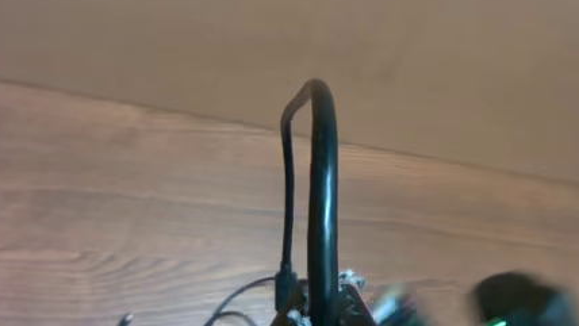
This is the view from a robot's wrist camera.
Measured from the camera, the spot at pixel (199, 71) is 0.682m away.
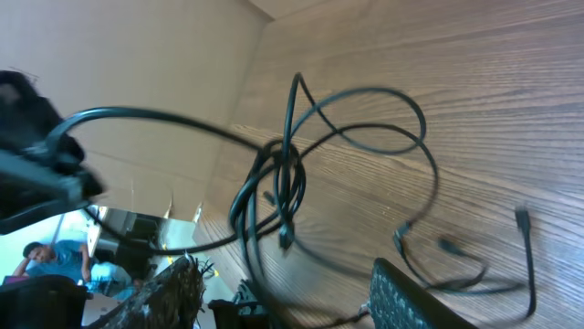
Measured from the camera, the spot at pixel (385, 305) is 0.081m away.
